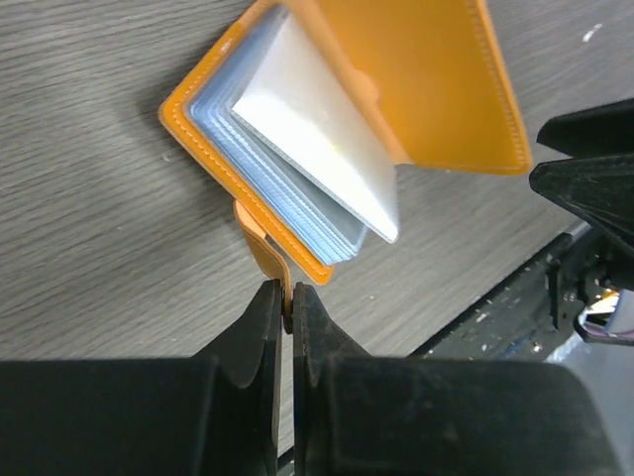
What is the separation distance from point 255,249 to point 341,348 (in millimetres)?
87

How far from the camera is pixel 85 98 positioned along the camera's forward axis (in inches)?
5.76

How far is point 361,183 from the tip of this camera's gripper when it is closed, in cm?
5.7

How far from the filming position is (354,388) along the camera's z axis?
0.037 m

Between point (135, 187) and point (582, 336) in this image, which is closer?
point (135, 187)

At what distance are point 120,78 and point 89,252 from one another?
65 mm

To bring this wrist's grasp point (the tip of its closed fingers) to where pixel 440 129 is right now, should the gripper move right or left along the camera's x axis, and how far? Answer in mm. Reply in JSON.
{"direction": "right", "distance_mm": 66}

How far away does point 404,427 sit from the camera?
31 millimetres

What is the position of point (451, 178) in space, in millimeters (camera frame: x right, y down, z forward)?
(85, -38, 277)

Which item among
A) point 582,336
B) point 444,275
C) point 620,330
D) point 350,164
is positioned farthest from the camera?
point 620,330

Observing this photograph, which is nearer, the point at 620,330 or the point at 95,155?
the point at 95,155

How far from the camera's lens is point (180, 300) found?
18.4cm

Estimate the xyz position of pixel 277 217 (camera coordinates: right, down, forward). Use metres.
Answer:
(-0.016, -0.008, 0.169)

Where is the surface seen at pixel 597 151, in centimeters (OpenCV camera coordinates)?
(12.9, -4.0, 20.4)

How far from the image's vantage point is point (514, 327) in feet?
1.200

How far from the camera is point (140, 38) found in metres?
0.153

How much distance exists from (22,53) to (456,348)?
1.007 feet

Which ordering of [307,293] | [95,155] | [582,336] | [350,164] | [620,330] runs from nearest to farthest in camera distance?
[307,293]
[95,155]
[350,164]
[582,336]
[620,330]

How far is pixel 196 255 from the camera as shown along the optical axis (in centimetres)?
18.3

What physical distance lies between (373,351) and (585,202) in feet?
0.468

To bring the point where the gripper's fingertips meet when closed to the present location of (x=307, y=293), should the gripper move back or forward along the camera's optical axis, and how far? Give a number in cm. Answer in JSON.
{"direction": "back", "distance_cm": 1.8}

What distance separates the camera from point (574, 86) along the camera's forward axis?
34.4cm

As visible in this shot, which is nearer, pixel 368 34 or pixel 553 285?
pixel 368 34

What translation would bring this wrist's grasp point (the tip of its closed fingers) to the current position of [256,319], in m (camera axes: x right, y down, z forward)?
(-0.003, 0.001, -0.044)

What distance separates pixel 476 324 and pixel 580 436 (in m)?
0.320

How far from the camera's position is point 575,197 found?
0.183m

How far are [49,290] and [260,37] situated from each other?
124 millimetres
